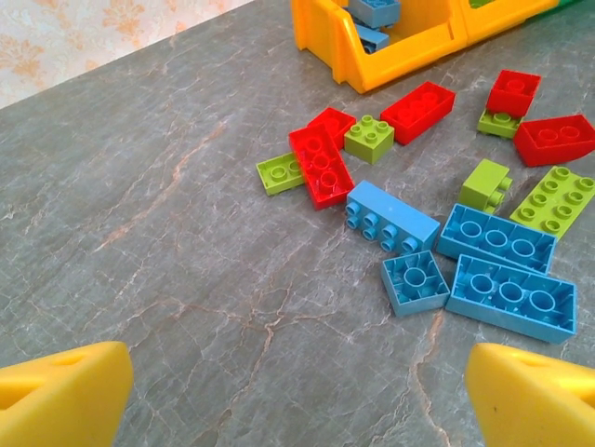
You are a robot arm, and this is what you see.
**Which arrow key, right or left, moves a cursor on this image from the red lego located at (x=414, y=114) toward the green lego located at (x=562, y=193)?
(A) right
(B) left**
A

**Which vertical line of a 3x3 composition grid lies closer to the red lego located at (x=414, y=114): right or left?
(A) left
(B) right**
B

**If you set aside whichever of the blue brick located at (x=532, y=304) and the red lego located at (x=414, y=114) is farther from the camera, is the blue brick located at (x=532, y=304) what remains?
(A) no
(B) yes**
B

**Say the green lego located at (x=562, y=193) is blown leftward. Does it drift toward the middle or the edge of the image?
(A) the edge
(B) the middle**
B

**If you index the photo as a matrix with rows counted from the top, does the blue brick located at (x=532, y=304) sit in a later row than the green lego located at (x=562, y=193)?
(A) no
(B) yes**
B

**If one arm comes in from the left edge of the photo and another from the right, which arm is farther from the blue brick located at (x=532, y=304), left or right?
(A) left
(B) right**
A

